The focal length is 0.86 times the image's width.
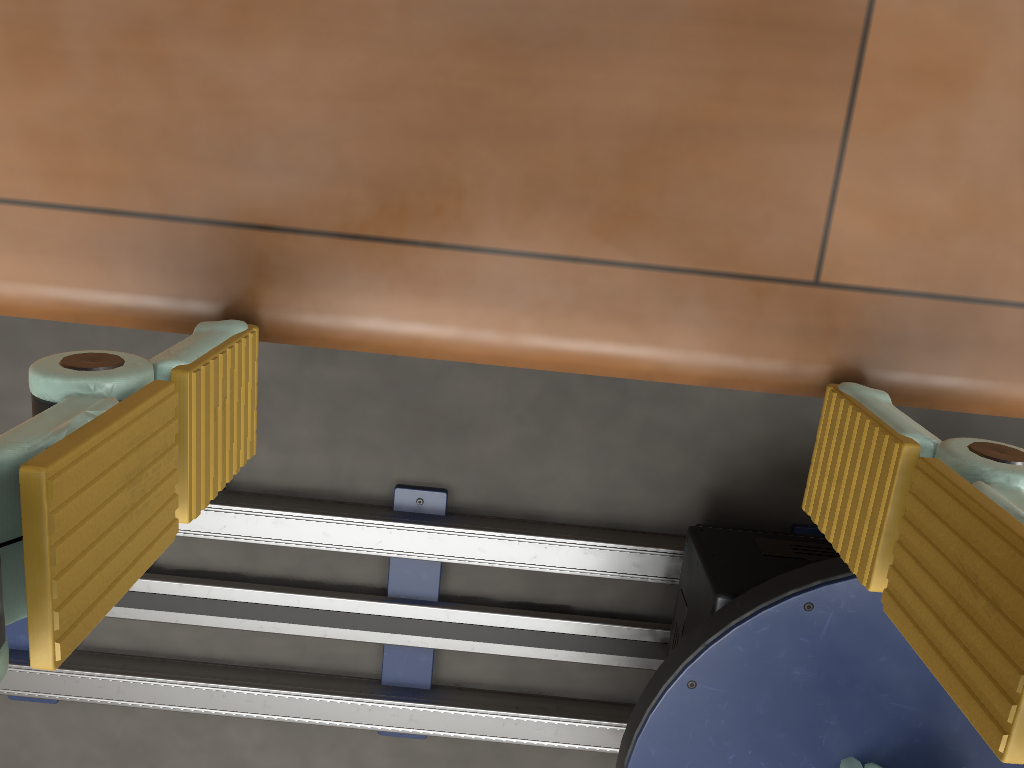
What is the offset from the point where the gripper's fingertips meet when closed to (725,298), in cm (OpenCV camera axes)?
(4.3, -3.2, 0.5)

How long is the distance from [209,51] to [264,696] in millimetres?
968

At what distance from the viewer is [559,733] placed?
1036 mm

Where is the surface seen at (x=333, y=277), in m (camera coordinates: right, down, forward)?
(-0.041, -0.025, 0.205)

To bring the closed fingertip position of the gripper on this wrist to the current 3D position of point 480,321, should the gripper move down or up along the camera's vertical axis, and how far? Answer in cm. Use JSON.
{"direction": "up", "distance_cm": 2.7}

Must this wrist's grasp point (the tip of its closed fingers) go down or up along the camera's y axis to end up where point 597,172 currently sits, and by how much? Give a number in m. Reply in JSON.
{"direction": "up", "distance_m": 0.059}

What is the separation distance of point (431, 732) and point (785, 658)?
0.467 m

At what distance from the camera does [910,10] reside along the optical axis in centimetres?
18.7

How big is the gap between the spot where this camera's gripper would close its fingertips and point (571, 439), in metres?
0.781

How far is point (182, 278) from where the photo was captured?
20.6 cm

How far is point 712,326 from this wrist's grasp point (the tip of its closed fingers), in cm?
4.9

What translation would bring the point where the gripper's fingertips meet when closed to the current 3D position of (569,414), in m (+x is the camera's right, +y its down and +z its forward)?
(0.057, 0.021, 0.770)

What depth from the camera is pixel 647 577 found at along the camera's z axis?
3.213 ft

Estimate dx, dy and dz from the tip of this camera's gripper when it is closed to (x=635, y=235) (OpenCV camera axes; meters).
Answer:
(0.022, -0.046, 0.002)

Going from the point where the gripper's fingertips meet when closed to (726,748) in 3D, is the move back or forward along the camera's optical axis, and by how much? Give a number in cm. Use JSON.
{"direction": "forward", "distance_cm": 57.9}

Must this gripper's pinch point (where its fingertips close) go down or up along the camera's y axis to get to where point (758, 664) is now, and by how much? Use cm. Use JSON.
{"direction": "down", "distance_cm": 22.6}

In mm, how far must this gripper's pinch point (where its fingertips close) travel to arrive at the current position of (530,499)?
807

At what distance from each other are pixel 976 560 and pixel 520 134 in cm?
12.2

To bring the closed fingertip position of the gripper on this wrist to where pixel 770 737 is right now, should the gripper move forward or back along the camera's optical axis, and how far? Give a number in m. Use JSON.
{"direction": "forward", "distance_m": 0.575}

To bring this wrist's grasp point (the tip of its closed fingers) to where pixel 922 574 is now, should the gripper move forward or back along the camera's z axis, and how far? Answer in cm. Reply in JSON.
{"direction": "back", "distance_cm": 4.3}
